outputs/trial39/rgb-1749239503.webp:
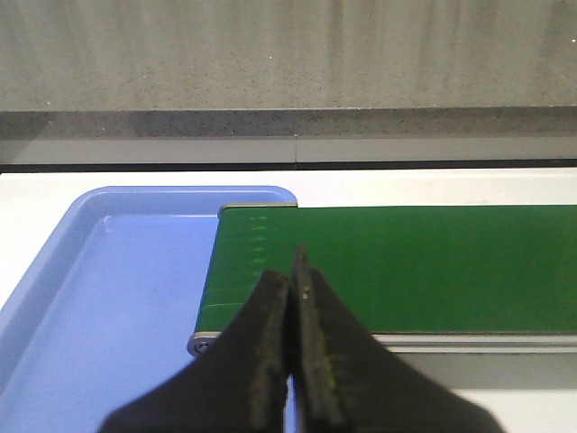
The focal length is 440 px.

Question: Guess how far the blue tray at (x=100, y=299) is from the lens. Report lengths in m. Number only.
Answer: 0.438

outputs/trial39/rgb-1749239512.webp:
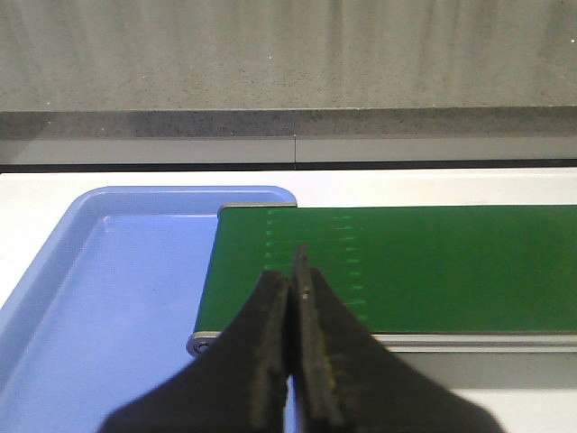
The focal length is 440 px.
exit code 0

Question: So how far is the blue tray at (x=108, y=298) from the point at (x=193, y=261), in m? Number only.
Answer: 0.089

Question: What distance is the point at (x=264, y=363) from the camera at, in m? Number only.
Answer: 0.073

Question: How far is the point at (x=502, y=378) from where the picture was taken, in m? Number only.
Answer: 0.355

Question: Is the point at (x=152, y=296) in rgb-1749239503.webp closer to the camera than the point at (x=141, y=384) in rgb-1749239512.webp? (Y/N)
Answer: N

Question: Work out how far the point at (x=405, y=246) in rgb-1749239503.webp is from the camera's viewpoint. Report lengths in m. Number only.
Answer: 0.395

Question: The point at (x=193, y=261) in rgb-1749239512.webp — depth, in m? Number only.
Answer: 0.478

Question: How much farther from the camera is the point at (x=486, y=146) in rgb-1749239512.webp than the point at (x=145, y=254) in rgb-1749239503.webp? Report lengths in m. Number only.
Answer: 0.118

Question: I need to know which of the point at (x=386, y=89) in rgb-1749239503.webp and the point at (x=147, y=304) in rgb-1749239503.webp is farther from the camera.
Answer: point at (x=386, y=89) in rgb-1749239503.webp

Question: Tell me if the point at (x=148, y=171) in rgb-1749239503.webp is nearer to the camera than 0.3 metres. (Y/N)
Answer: N

